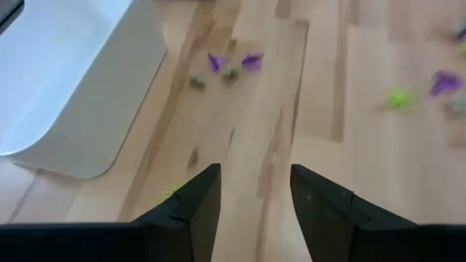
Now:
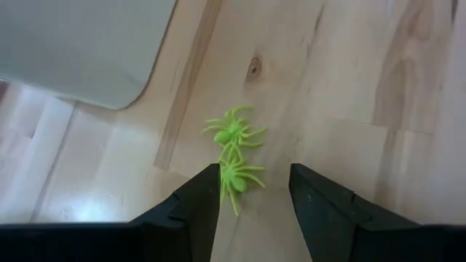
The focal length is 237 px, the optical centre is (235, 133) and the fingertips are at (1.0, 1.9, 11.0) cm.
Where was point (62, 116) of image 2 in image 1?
[23, 181]
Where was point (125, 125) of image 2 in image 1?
[90, 192]
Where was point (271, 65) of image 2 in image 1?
[204, 158]
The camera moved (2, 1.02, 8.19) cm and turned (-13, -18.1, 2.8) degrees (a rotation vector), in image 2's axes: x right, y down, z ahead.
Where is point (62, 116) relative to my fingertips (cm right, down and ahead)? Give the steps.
In image 1: (23, 181)
Lens distortion: small
With the camera's turn undone = (23, 181) rotated by (13, 18.1, -2.8) degrees = (134, 129)
Shift in x = 134 − 62 = 72 px
Pixels from centre = 134 − 235 = -101 px
Depth = (focal length × move right − pixels from centre × move ahead) / shift = (237 × 2 − (-101) × 8.19) / 72 = (474 − (-827.19)) / 72 = 1301.19 / 72 = 18.1 cm
Right of the camera = (x − centre x) × depth / focal length = (62 − 235) × 18.1 / 237 = -13.2 cm
Down from the camera = (y − centre y) × depth / focal length = (116 − 133) × 18.1 / 237 = -1.3 cm
Offset = (right, down, depth) − fingertips = (-13.2, -1.3, 18.1) − (1.0, 1.9, 11.0) = (-14.2, -3.2, 7.1) cm
Between the fingers? no
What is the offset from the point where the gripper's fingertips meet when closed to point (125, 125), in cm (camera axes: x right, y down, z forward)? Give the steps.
In image 1: (90, 192)
Lens distortion: small
With the camera's turn undone = (90, 192) rotated by (13, 18.1, -2.8) degrees = (183, 137)
Shift in x = 183 − 125 = 58 px
Pixels from centre = 183 − 235 = -52 px
Depth = (focal length × move right − pixels from centre × move ahead) / shift = (237 × 2 − (-52) × 8.19) / 58 = (474 − (-425.88)) / 58 = 899.88 / 58 = 15.5 cm
Right of the camera = (x − centre x) × depth / focal length = (125 − 235) × 15.5 / 237 = -7.2 cm
Down from the camera = (y − centre y) × depth / focal length = (125 − 133) × 15.5 / 237 = -0.5 cm
Offset = (right, down, depth) − fingertips = (-7.2, -0.5, 15.5) − (1.0, 1.9, 11.0) = (-8.2, -2.4, 4.5) cm
Between the fingers? no
